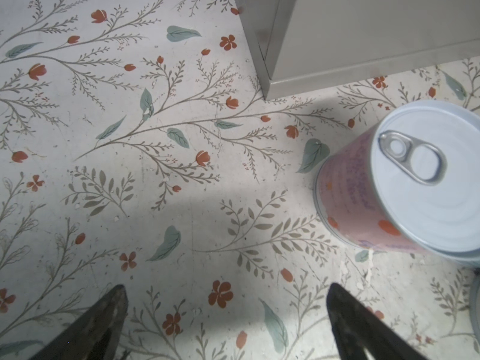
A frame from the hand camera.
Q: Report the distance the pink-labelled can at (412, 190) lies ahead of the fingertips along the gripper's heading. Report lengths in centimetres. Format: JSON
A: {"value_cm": 2.2}
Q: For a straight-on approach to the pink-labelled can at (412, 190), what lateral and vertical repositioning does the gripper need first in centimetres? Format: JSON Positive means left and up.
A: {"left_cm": -9.1, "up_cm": 4.0}
